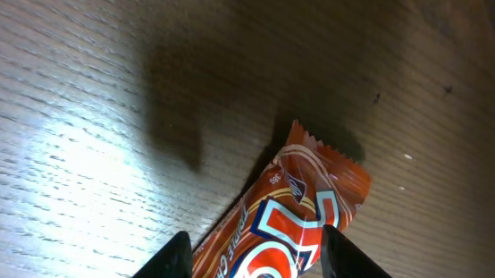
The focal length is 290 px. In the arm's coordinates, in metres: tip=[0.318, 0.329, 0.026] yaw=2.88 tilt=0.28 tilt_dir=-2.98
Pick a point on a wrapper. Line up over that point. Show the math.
Wrapper: pixel (258, 250)
Where the gripper would land: (234, 215)
Offset right in the image ≈ 0.008 m
Offset up in the image ≈ -0.009 m
Image right, in the arm's axes = (cos(yaw), sin(yaw)) = (cos(2.88), sin(2.88)) = (-0.966, 0.259)
Image up, in the arm's axes = (-sin(yaw), cos(yaw)) = (-0.259, -0.966)
Move = offset right × image right + offset up × image up = 0.008 × (-0.966, 0.259) + (-0.009) × (-0.259, -0.966) = (-0.005, 0.011) m
Target = tip + move = (0.318, 0.329) + (-0.005, 0.011) = (0.313, 0.340) m
Length of the move = √((-0.005)² + 0.011²) = 0.012 m
Lined up to begin with (within 0.02 m)? 0.012 < 0.02, so yes
